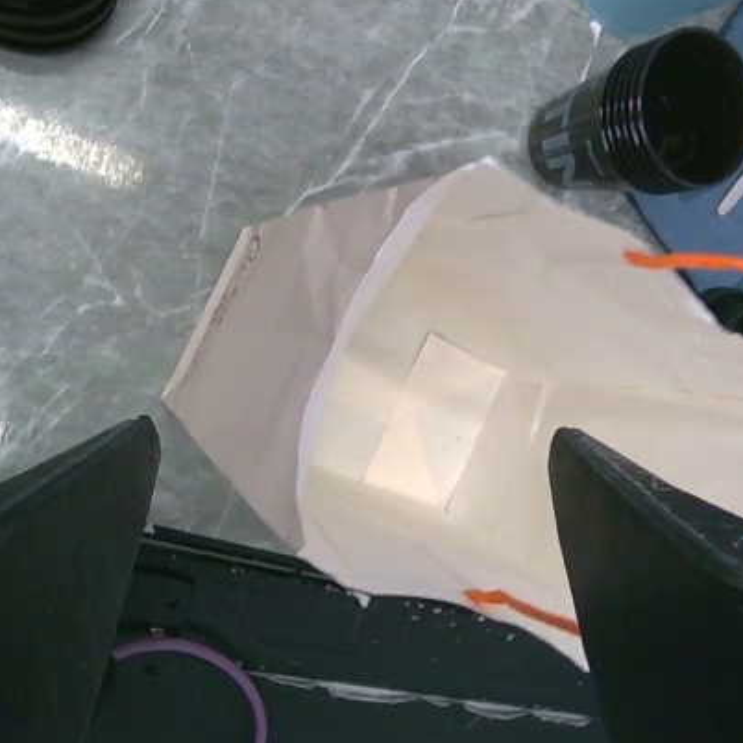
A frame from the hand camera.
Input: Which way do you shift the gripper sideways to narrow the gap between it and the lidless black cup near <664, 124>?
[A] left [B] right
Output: B
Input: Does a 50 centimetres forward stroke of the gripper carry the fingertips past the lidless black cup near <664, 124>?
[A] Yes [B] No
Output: A
